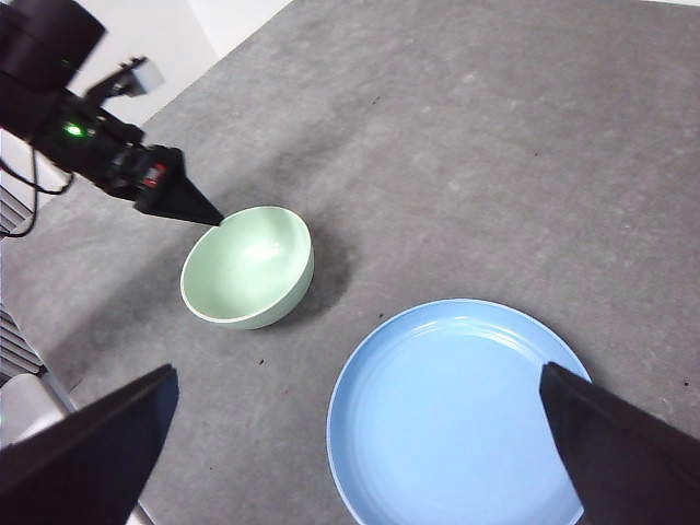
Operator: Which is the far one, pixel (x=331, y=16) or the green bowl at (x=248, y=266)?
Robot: pixel (x=331, y=16)
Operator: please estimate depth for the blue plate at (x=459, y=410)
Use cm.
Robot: 38.6
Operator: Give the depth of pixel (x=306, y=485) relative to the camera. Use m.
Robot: 0.391
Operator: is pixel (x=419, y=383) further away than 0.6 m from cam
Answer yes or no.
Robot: No
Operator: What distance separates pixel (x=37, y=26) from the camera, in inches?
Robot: 12.6
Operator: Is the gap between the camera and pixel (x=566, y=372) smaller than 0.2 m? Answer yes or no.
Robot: Yes
